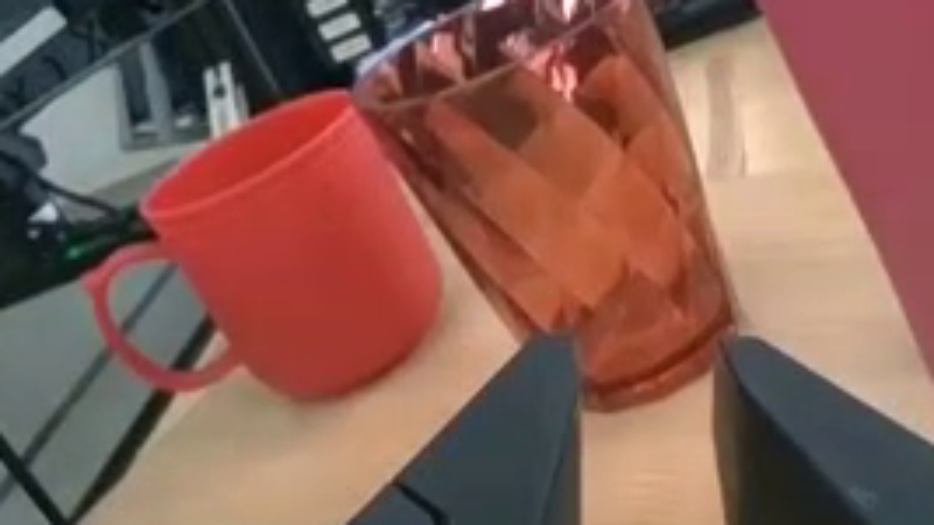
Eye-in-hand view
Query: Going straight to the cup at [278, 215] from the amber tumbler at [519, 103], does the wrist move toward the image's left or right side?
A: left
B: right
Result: A
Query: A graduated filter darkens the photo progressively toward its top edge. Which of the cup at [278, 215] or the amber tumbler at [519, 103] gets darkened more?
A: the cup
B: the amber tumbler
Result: B
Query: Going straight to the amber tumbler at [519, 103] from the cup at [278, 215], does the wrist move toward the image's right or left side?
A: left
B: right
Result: B
